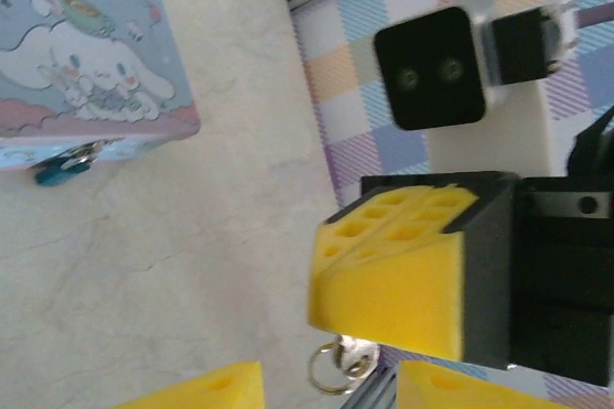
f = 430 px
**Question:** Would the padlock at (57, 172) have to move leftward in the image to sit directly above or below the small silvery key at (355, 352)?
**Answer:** no

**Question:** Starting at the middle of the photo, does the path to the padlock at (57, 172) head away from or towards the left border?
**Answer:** towards

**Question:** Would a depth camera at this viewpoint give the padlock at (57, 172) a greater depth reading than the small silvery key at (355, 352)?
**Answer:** yes

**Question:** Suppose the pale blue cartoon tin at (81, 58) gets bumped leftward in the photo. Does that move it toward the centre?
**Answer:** no

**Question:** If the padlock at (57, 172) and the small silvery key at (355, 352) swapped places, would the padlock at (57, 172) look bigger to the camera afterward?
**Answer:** yes

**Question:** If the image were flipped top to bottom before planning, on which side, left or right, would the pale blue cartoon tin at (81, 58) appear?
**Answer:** left

